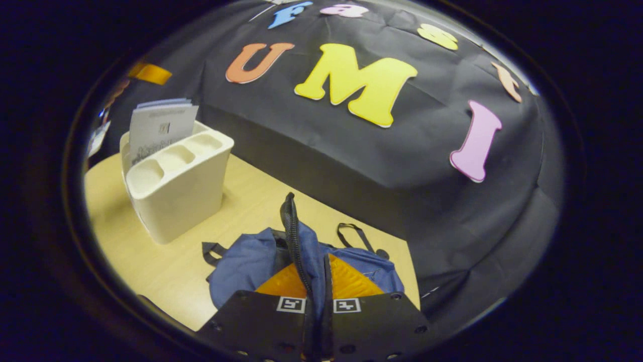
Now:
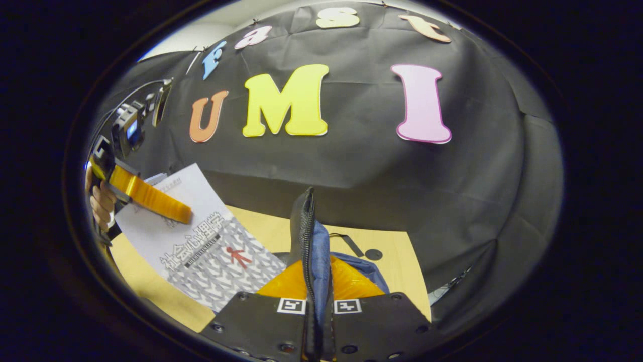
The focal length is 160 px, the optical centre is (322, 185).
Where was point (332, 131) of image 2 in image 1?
[394, 128]
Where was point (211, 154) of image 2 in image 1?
[242, 97]
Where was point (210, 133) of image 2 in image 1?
[252, 78]
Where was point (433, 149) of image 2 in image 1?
[465, 182]
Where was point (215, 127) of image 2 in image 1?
[261, 73]
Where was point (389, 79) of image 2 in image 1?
[462, 109]
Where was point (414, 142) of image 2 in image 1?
[456, 171]
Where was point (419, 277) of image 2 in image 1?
[412, 285]
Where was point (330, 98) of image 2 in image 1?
[406, 99]
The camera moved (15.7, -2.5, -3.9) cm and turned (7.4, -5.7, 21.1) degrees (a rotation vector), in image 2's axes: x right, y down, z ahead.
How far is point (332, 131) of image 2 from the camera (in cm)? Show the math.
Same point in image 1: (394, 128)
Lens distortion: too large to triangulate
Estimated depth ≈ 46.2 cm
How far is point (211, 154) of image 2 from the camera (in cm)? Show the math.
Same point in image 1: (242, 97)
Lens distortion: too large to triangulate
Estimated depth ≈ 62.0 cm
